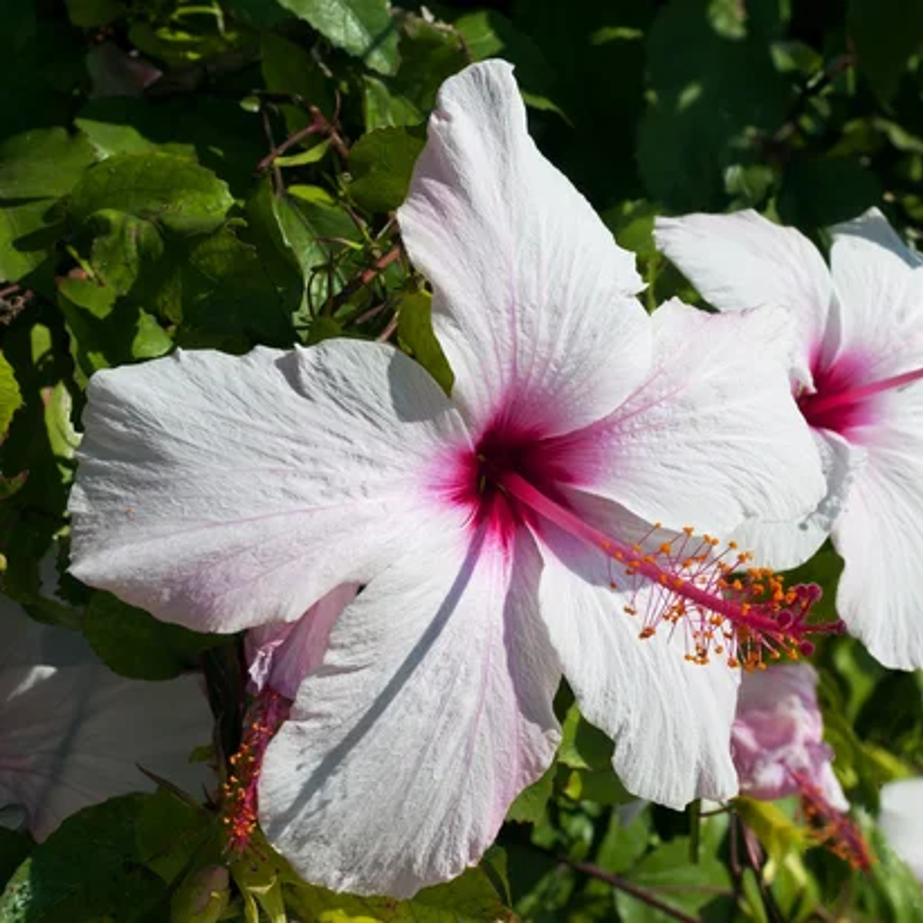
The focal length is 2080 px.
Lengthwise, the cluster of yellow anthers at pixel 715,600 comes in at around 3.9 cm.
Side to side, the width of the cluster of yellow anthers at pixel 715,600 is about 2.0 cm.
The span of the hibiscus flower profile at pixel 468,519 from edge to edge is 10.8 cm.
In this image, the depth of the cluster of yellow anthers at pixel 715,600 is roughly 32.6 cm.
